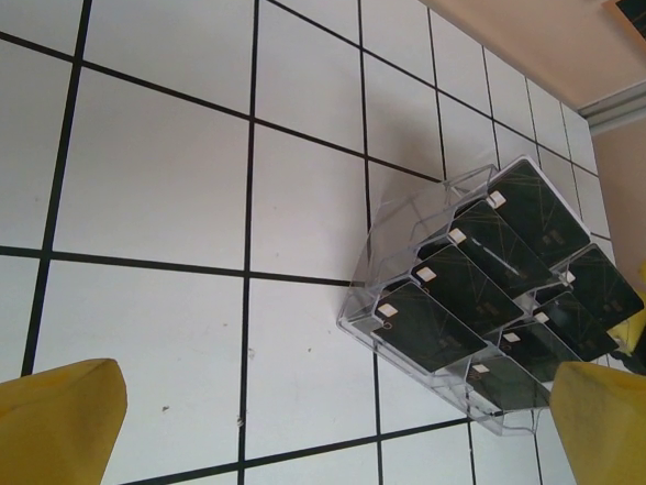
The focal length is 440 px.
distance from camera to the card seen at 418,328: 28.5 centimeters
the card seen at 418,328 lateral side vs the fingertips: Right
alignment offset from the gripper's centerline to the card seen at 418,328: 5.4 centimeters to the right, 11.6 centimeters down
